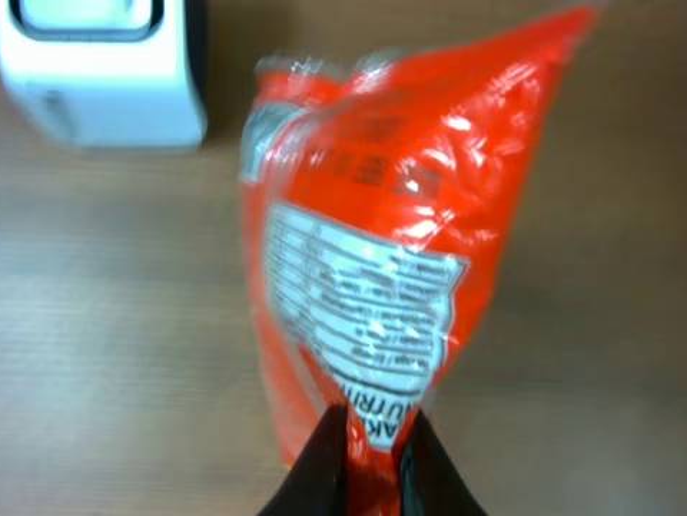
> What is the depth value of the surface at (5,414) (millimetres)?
About 243 mm
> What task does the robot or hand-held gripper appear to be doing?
It seems to be picking up or moving a red plastic packet.
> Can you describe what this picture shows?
A black gripper holds a shiny red plastic packet with a white printed label above a blurry brown surface, with part of a white object at the top left.
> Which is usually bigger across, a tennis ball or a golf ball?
A tennis ball is bigger across than a golf ball.
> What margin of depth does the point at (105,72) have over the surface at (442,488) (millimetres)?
About 174 mm
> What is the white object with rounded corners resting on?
A brown surface
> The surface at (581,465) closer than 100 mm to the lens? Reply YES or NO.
NO
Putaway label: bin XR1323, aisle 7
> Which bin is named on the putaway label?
XR1323
